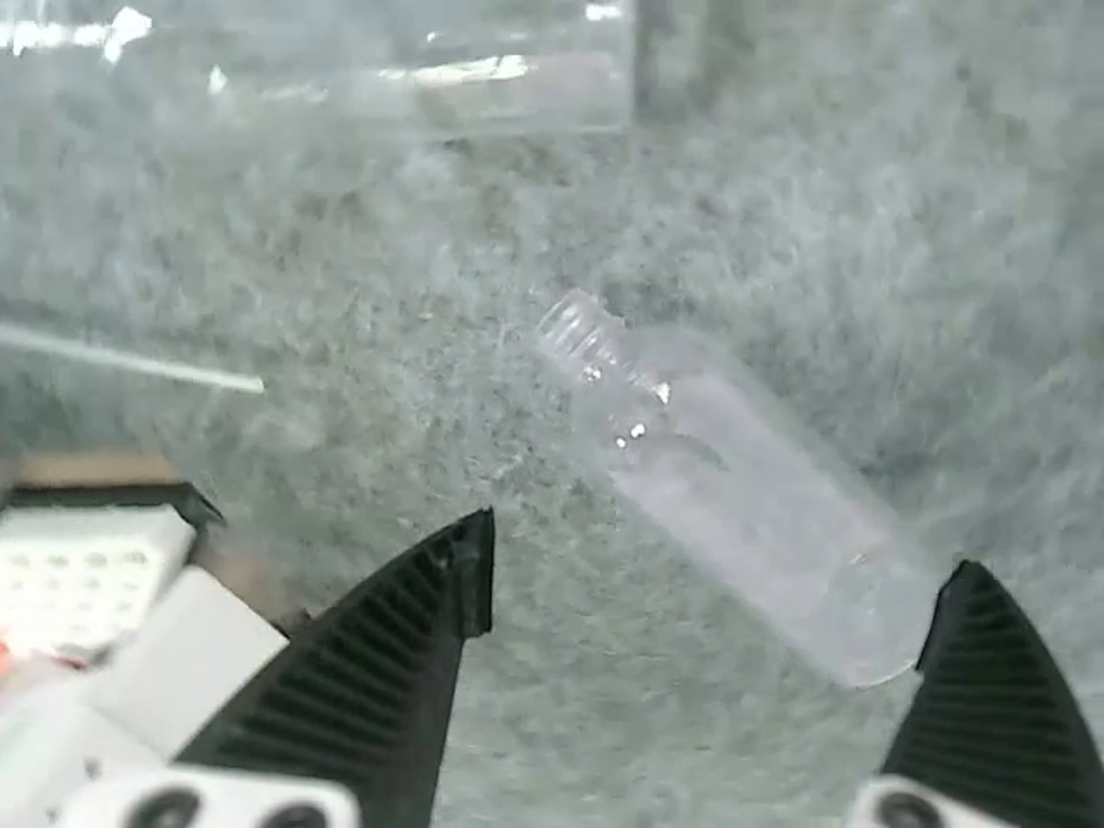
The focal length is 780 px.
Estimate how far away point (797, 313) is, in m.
0.184
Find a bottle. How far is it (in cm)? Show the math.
Location: (687, 439)
Opposite edges: (682, 543), (792, 417)
Span in the image = sqrt((792 - 682)^2 + (543 - 417)^2) = 167 px
Real span ≈ 4.5 cm
Distance = focal length * real span / span in the image = 780 * 4.5 / 167 = 21.0 cm
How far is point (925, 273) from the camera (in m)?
0.180
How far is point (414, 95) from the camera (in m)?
0.165
